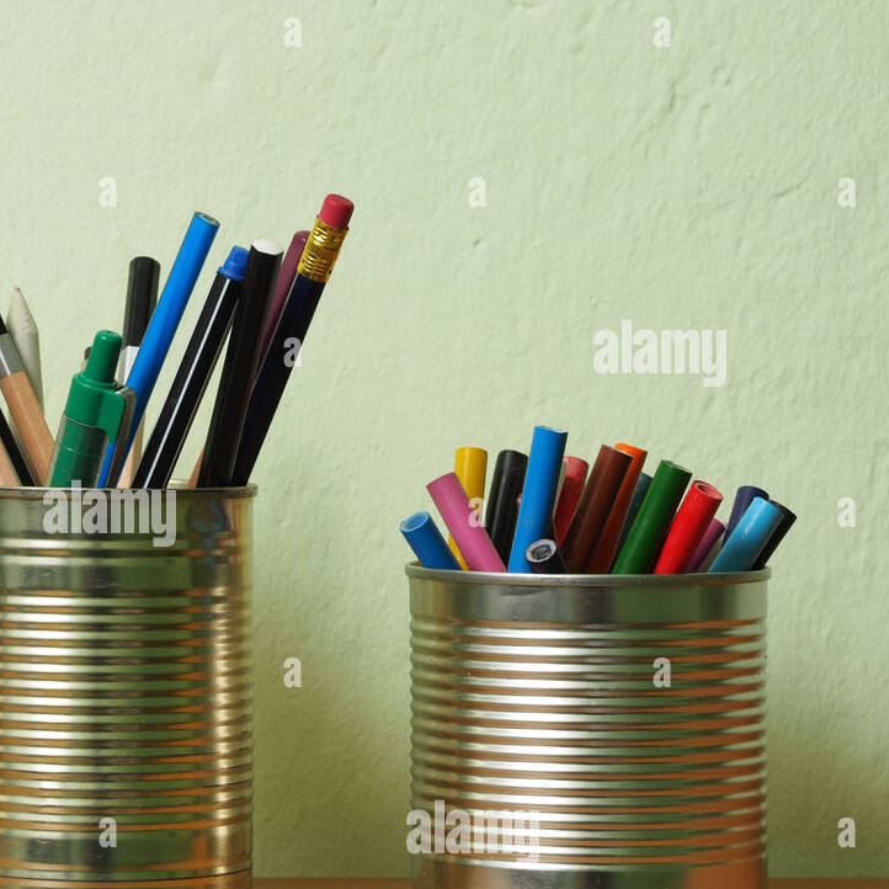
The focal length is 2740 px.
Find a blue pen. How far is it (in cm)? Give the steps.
Location: (163, 330)
Edges: (105, 484), (207, 216)
Apparent size = sqrt((207 - 105)^2 + (484 - 216)^2) = 287 px
Physical size ≈ 7.1 cm
Distance from the camera = focal length * physical size / apparent size = 2740 * 7.1 / 287 = 67.8 cm
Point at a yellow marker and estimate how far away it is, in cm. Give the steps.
Location: (472, 483)
Edges: (462, 567), (473, 450)
Apparent size = sqrt((473 - 462)^2 + (567 - 450)^2) = 118 px
Physical size ≈ 3.0 cm
Distance from the camera = focal length * physical size / apparent size = 2740 * 3.0 / 118 = 69.7 cm
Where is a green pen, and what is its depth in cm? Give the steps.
Location: (92, 415)
Edges: (68, 488), (116, 334)
Apparent size = sqrt((116 - 68)^2 + (488 - 334)^2) = 161 px
Physical size ≈ 3.9 cm
Distance from the camera = focal length * physical size / apparent size = 2740 * 3.9 / 161 = 66.4 cm
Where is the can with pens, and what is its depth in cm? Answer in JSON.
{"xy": [95, 712], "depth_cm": 66.4}
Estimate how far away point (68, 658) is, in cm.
66.5
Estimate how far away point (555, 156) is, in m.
0.769
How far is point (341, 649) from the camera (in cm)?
77.3
